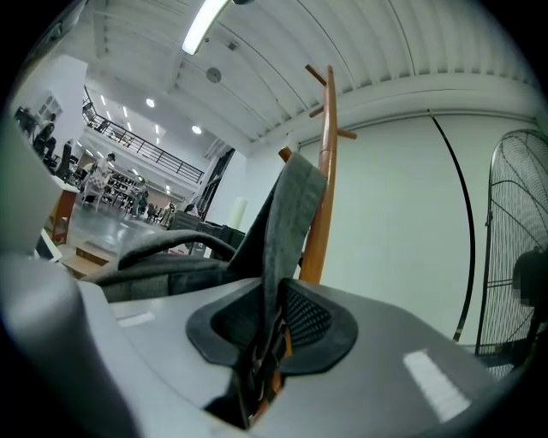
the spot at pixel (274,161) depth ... 5.7 feet
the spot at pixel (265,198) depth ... 5.1 feet
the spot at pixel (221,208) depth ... 8.2 feet
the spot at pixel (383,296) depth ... 2.0 feet
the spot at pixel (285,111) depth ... 5.4 feet
